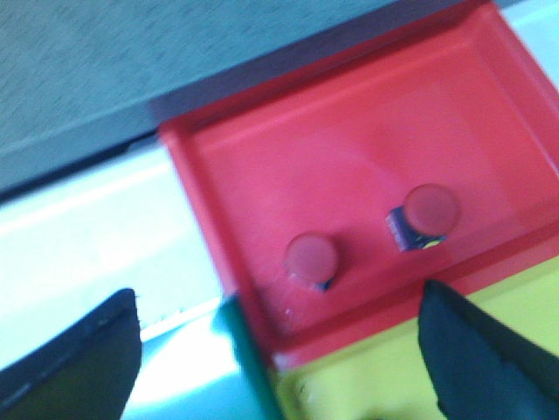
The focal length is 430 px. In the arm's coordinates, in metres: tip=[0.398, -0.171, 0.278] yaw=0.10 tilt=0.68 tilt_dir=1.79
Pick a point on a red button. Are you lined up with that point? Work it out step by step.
Red button: pixel (431, 207)
Where the gripper would land, going straight down: (316, 334)
Error right in the picture ≈ 0.085 m
Error up in the picture ≈ 0.080 m
Picture right, in the arm's axes = (cos(yaw), sin(yaw)) = (cos(0.10), sin(0.10)) = (0.995, 0.100)
Picture up, in the arm's axes = (-sin(yaw), cos(yaw)) = (-0.100, 0.995)
Move = error right * picture right + error up * picture up = 0.085 * (0.995, 0.100) + 0.080 * (-0.100, 0.995) = (0.077, 0.088) m
Goal = tip + move = (0.398, -0.171) + (0.077, 0.088) = (0.475, -0.083) m
Distance to move = sqrt(0.077^2 + 0.088^2) = 0.117 m
Lined up (within 0.02 m)? 0.117 >= 0.02, so no
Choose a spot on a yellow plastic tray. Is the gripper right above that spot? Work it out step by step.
Yellow plastic tray: pixel (376, 378)
Where the gripper would land, going straight down: (316, 334)
Error right in the picture ≈ 0.045 m
Error up in the picture ≈ -0.034 m
Picture right, in the arm's axes = (cos(yaw), sin(yaw)) = (cos(0.10), sin(0.10)) = (0.995, 0.100)
Picture up, in the arm's axes = (-sin(yaw), cos(yaw)) = (-0.100, 0.995)
Move = error right * picture right + error up * picture up = 0.045 * (0.995, 0.100) + (-0.034) * (-0.100, 0.995) = (0.048, -0.029) m
Goal = tip + move = (0.398, -0.171) + (0.048, -0.029) = (0.446, -0.200) m
Distance to move = sqrt(0.048^2 + (-0.029)^2) = 0.056 m
Lined up (within 0.02 m)? 0.056 >= 0.02, so no
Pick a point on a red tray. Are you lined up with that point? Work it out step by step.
Red tray: pixel (319, 150)
Where the gripper would land, going straight down: (316, 334)
Error right in the picture ≈ 0.010 m
Error up in the picture ≈ 0.162 m
Picture right, in the arm's axes = (cos(yaw), sin(yaw)) = (cos(0.10), sin(0.10)) = (0.995, 0.100)
Picture up, in the arm's axes = (-sin(yaw), cos(yaw)) = (-0.100, 0.995)
Move = error right * picture right + error up * picture up = 0.010 * (0.995, 0.100) + 0.162 * (-0.100, 0.995) = (-0.006, 0.162) m
Goal = tip + move = (0.398, -0.171) + (-0.006, 0.162) = (0.392, -0.009) m
Distance to move = sqrt((-0.006)^2 + 0.162^2) = 0.162 m
Lined up (within 0.02 m)? 0.162 >= 0.02, so no
